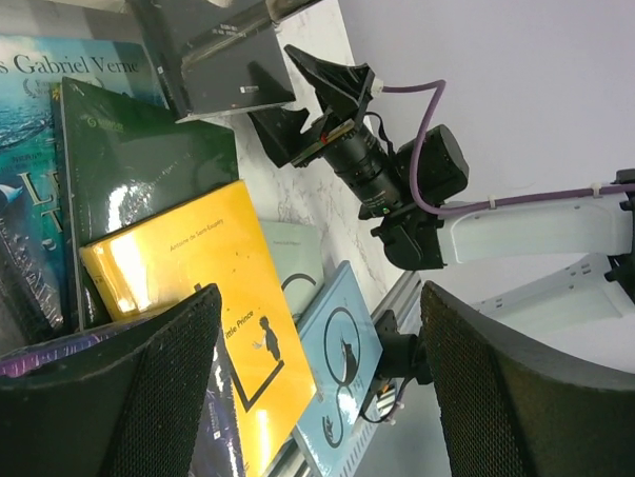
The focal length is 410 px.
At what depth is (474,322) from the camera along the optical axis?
0.102 m

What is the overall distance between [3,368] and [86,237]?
0.080 meters

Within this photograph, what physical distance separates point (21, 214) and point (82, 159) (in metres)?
0.044

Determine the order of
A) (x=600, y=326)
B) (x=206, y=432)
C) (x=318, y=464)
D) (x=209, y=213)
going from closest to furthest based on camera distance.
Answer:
(x=206, y=432), (x=209, y=213), (x=318, y=464), (x=600, y=326)

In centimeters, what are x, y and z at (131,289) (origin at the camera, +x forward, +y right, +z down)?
(24.3, -10.9, 3.0)

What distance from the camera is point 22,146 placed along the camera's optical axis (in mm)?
230

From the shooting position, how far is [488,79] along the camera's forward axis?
0.719 metres

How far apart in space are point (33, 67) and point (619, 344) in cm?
94.2

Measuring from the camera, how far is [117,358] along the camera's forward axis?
3.21 inches

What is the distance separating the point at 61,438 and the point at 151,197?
23.9 cm

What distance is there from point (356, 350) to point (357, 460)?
152 millimetres

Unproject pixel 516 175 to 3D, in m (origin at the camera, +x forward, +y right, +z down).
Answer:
(0.747, 0.365, -0.116)

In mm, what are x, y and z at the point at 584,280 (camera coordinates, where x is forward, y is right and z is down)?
(426, 281, 44)

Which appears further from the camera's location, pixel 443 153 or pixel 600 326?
pixel 600 326

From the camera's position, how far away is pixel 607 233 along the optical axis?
38.3cm

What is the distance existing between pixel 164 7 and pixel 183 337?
0.797 feet

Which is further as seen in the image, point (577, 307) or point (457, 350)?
point (577, 307)

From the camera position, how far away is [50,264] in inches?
9.22

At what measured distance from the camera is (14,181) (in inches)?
8.83

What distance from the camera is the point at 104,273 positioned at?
0.764 ft

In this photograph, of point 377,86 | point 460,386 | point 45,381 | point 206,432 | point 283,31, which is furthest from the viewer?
point 283,31

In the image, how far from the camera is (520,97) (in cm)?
70.5

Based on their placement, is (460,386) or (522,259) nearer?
(460,386)
